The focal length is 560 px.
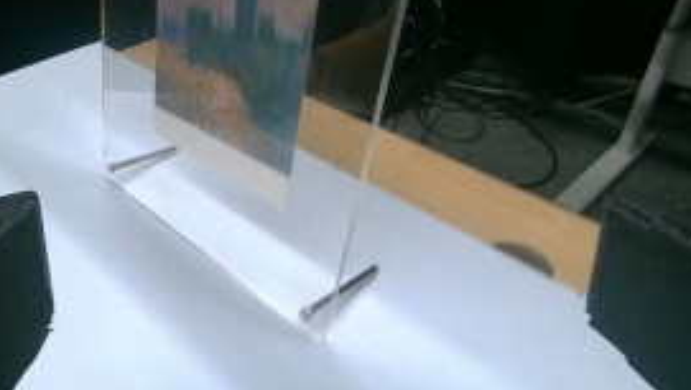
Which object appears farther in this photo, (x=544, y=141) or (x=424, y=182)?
(x=544, y=141)

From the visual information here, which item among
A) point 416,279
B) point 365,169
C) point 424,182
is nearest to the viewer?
point 365,169

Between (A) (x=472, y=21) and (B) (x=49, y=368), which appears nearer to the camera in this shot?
(B) (x=49, y=368)

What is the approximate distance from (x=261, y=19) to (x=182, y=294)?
183 millimetres

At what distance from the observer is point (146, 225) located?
40.6 centimetres

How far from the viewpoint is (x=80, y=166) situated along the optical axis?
45.7 cm

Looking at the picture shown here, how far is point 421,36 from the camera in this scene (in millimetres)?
1871

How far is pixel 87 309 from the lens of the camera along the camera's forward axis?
341 mm

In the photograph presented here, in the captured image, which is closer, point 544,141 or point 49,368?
point 49,368

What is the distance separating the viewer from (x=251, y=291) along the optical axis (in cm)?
36.3

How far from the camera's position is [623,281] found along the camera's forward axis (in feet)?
0.291

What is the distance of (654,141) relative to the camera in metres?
1.781

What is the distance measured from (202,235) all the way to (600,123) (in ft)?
5.824

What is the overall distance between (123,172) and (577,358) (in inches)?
13.38

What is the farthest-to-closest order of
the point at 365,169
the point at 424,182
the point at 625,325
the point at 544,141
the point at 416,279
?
the point at 544,141
the point at 424,182
the point at 416,279
the point at 365,169
the point at 625,325

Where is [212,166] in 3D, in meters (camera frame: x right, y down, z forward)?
(-0.089, -0.019, 0.361)

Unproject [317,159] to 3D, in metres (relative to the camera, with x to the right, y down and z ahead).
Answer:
(-0.016, -0.020, 0.305)

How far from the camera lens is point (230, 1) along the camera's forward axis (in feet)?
0.993

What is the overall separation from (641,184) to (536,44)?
527 mm

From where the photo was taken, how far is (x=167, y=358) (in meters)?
0.319

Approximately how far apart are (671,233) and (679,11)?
1592 millimetres

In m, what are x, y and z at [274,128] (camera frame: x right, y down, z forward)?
(-0.042, -0.038, 0.315)

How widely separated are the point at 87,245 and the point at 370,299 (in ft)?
0.674
